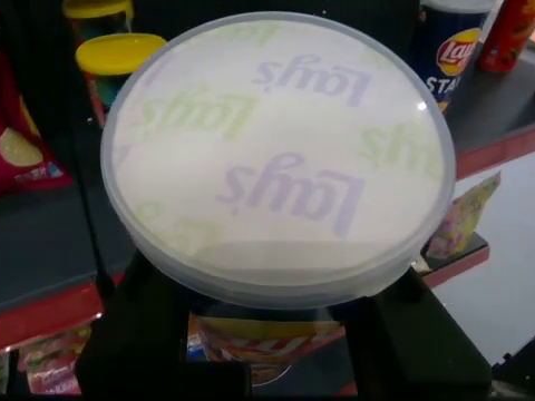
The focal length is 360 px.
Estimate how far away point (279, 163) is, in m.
0.068
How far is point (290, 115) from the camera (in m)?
0.072
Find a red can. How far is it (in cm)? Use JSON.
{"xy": [508, 33], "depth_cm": 65.9}
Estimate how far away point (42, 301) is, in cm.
34.7
